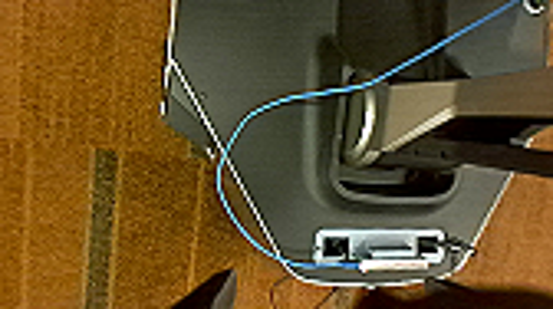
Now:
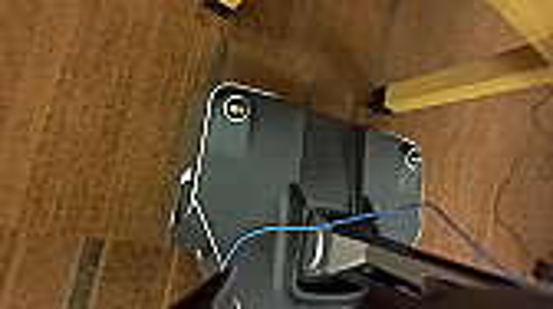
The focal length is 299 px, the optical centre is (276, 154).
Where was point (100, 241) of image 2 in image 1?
[112, 153]
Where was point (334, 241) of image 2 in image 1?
[392, 97]
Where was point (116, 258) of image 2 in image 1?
[134, 172]
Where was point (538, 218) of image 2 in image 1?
out of view
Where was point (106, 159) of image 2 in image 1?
[101, 56]
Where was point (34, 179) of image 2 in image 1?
[25, 83]
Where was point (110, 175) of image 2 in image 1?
[109, 75]
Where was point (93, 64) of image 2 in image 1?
out of view
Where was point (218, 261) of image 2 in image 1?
[217, 148]
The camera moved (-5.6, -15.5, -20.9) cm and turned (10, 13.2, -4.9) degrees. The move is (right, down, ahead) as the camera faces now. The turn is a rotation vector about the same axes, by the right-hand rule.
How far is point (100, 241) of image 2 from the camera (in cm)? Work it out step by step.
Same point in image 1: (112, 153)
Lens distortion: small
With the camera's turn undone = (112, 153) rotated by (-10, -13.2, 4.9) degrees = (3, 190)
Disparity in x = 3 - 100 = -97 px
Pixels from centre = 3 - 276 = -273 px
Depth = (focal length × move right - pixels from centre × move ahead) / disparity = (299 × (-5.6) - (-273) × (-20.9)) / (-97) = (-1674.4 - 5705.7) / (-97) = -7380.1 / (-97) = 76.1 cm
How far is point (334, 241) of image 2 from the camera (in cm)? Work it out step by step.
Same point in image 1: (392, 97)
Lens distortion: small
With the camera's turn undone = (392, 97) rotated by (-10, -13.2, 4.9) degrees = (319, 158)
Disparity in y = 158 - 241 = -83 px
Pixels from centre = 158 - 154 = 4 px
Depth = (focal length × move down - pixels from centre × move ahead) / disparity = (299 × (-15.5) - 4 × (-20.9)) / (-83) = (-4634.5 - (-83.6)) / (-83) = -4550.9 / (-83) = 54.8 cm
